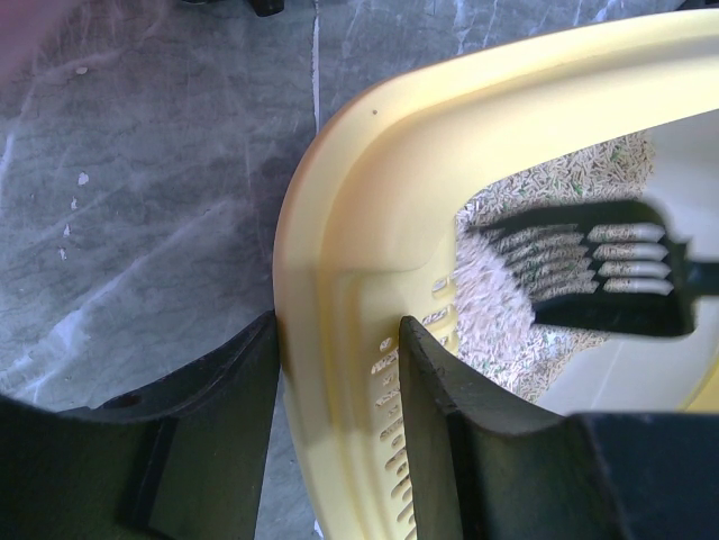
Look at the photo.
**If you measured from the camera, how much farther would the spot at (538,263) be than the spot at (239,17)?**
The depth gap between the spot at (239,17) and the farther spot at (538,263) is 10.0 cm.

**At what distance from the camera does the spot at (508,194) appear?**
From the viewpoint of this photo, the spot at (508,194) is 28.3 cm away.

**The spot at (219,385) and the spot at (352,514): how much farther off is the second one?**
The difference in camera distance, the spot at (352,514) minus the spot at (219,385), is 7.8 cm.

